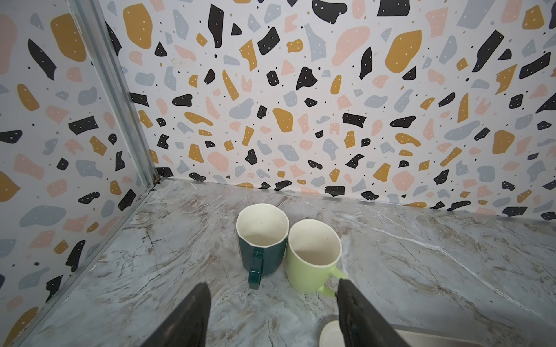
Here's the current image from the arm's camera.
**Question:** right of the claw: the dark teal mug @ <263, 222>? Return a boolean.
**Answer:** false

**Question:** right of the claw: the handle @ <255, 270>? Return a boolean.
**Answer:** false

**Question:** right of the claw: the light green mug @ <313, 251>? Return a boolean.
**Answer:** true

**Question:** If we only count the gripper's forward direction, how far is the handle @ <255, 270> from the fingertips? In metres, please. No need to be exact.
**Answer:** That'd be 0.13 metres.

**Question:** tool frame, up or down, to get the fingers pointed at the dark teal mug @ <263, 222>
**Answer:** Move the gripper down.

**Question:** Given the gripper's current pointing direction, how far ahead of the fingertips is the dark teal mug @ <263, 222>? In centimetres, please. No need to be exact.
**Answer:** About 22 centimetres, forward only.

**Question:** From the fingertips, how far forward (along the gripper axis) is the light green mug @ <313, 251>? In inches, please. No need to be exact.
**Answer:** About 8 inches along the axis.

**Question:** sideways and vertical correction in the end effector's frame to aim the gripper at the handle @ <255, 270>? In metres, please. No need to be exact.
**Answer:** It's 0.02 metres left and 0.13 metres down.

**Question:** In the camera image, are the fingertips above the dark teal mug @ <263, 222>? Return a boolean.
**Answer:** False.

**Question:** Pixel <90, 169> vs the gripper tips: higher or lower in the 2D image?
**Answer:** Pixel <90, 169> is higher in the 2D image.

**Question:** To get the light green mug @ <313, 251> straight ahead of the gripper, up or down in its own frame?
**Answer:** Go down.

